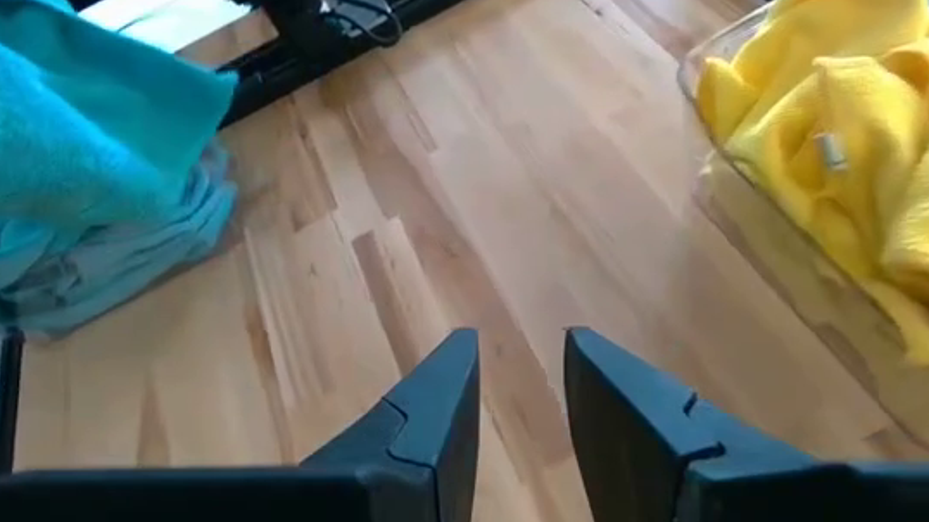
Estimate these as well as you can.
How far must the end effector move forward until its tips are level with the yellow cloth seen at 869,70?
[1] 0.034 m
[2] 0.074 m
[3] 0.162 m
[3] 0.162 m
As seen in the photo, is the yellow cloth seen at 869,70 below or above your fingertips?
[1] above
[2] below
[1] above
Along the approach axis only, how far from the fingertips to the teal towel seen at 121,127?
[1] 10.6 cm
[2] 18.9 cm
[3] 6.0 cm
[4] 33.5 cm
[4] 33.5 cm
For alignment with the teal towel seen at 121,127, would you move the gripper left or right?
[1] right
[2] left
[2] left
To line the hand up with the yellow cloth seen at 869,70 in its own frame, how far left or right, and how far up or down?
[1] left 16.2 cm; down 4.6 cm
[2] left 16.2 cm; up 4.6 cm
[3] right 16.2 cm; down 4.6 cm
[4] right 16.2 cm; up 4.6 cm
[4] right 16.2 cm; up 4.6 cm
